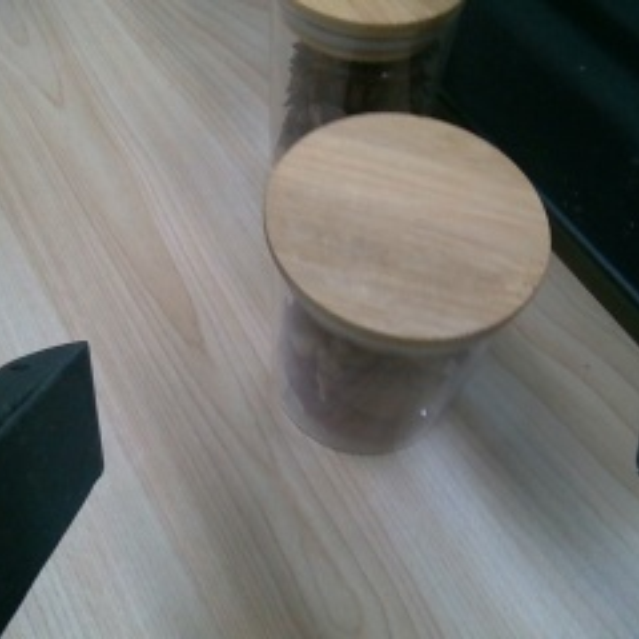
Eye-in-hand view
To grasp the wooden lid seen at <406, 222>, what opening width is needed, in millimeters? 65 millimeters
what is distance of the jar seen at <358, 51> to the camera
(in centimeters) 17.7 centimeters
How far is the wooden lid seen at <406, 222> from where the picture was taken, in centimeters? 13.4 centimeters
